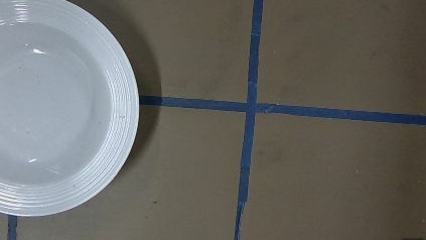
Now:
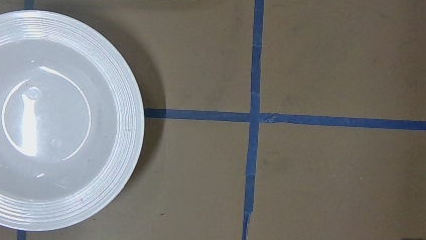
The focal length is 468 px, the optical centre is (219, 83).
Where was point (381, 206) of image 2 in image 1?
[376, 200]
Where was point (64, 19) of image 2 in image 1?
[60, 2]
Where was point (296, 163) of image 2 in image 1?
[292, 155]
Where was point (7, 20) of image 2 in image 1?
[1, 2]
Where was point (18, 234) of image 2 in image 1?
[9, 219]
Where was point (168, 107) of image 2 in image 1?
[164, 94]
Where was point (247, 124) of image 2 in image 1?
[243, 114]
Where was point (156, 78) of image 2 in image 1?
[152, 65]
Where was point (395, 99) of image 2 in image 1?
[394, 92]
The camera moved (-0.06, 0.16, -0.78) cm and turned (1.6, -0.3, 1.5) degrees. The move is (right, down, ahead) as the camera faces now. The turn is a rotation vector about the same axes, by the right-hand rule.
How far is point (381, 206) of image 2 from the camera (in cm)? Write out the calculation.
In image 1: (376, 200)
Lens distortion: small
Corrected for the turn = (376, 200) rotated by (-1.6, 0.3, -1.5) degrees = (383, 210)
Shift in y = 210 - 206 = 4 px, too small to triangulate
Depth by eye ~ 50.3 cm
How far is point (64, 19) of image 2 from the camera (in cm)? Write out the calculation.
In image 1: (60, 2)
Lens distortion: small
Corrected for the turn = (60, 2) rotated by (-1.6, 0.3, -1.5) degrees = (62, 20)
Shift in x = 62 - 64 = -2 px, too small to triangulate
Depth by eye ~ 46.5 cm
